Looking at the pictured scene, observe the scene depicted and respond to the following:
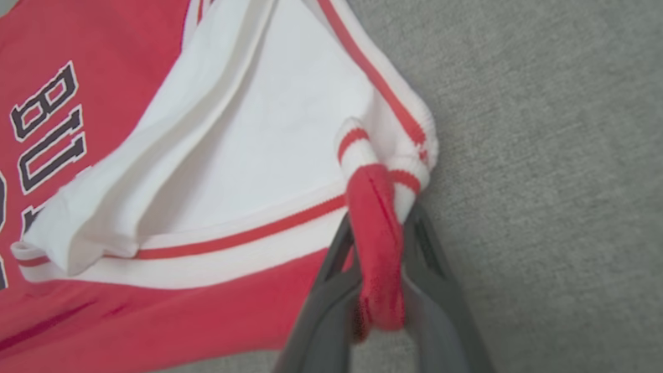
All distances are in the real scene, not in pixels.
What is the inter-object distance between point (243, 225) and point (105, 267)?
0.057 m

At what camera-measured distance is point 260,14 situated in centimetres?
13.9

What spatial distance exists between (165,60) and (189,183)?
58 millimetres

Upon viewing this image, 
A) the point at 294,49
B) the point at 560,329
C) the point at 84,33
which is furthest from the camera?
the point at 84,33

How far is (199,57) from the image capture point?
0.472 ft

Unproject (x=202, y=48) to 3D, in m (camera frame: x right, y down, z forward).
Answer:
(-0.043, -0.047, 0.144)

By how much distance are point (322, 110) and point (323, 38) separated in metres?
0.024

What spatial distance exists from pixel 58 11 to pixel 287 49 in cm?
15.4

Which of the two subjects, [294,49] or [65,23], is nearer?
[294,49]

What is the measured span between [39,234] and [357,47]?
12.0cm

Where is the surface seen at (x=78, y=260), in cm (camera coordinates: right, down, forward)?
(-8.0, 2.4, 14.1)

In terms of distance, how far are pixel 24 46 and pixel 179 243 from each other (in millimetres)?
168

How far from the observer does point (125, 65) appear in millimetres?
182

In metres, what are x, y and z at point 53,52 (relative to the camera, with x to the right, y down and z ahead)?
(-0.133, -0.065, 0.211)

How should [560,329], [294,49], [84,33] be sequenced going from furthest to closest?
[84,33] → [294,49] → [560,329]

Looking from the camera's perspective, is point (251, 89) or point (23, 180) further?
point (23, 180)

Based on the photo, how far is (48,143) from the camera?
7.93 inches

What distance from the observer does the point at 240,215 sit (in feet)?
0.432

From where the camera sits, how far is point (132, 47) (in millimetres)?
179

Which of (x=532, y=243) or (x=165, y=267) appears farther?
(x=165, y=267)

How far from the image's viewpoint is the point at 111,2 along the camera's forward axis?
7.23 inches

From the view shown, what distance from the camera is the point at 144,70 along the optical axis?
175 millimetres

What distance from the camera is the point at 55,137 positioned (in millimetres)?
199
